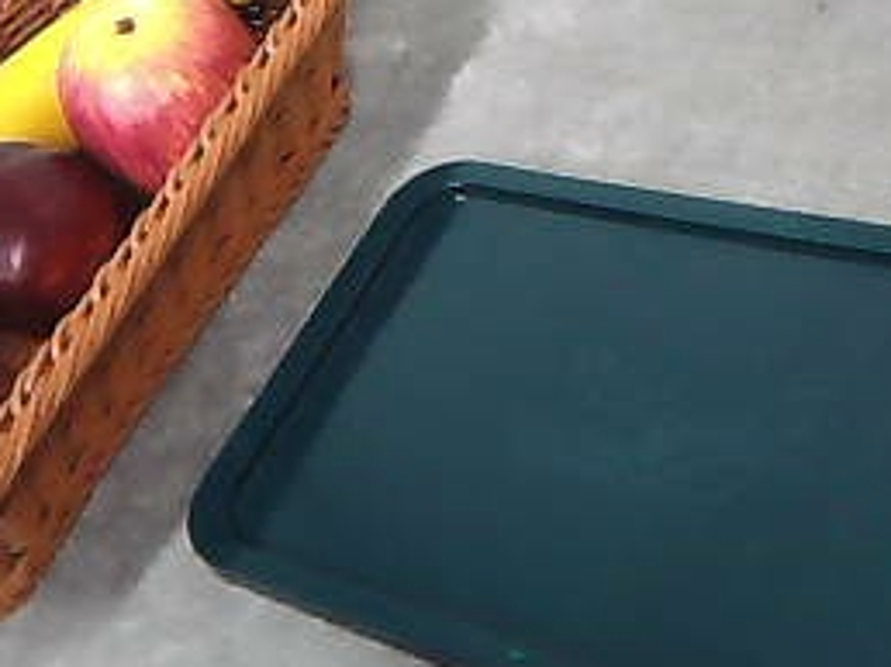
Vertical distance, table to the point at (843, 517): 0 centimetres
